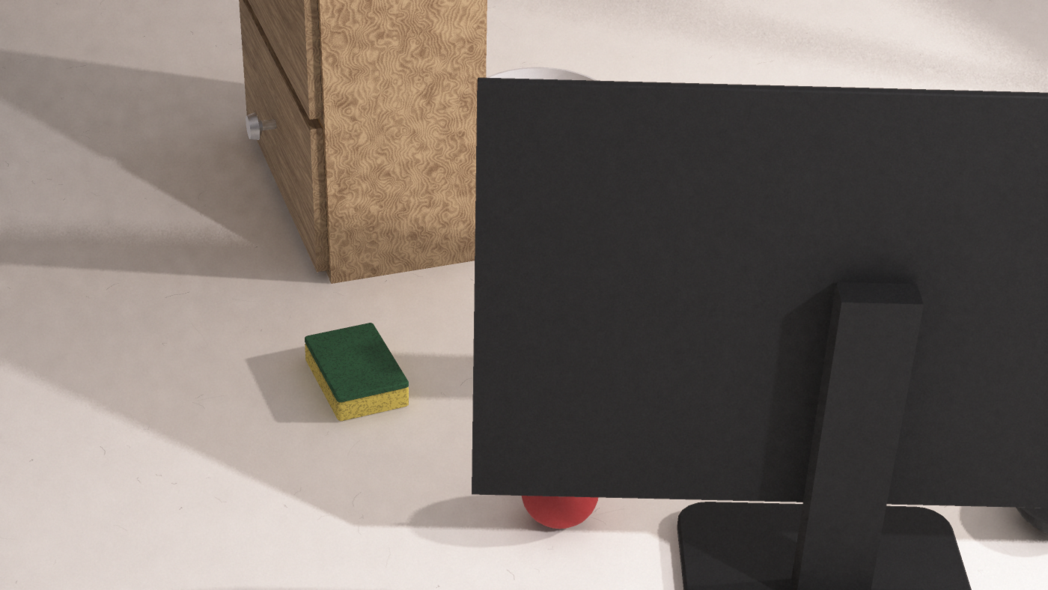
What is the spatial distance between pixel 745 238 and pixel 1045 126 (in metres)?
0.205

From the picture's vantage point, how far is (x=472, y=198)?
1.663 m

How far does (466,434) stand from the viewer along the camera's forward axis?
1470 millimetres

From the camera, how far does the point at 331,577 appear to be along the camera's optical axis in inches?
51.85

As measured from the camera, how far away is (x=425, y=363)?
155.5 cm

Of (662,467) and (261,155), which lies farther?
(261,155)

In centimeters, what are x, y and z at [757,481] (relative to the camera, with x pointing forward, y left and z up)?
(126.5, -17.2, -13.7)

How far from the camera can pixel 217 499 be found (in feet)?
4.562

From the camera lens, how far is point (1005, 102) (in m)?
1.094

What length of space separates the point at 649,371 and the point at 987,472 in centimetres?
26.7

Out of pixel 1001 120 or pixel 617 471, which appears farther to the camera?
pixel 617 471

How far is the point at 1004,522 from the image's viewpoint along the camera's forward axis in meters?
1.392

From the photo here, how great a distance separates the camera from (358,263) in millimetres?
1660

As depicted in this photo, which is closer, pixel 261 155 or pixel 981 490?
pixel 981 490

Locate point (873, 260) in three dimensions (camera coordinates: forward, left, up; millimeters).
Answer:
(1160, -235, 23)

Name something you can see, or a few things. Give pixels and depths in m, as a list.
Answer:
- sponge (356, 371): 1.496 m

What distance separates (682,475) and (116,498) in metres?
0.464

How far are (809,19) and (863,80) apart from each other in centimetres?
17.8
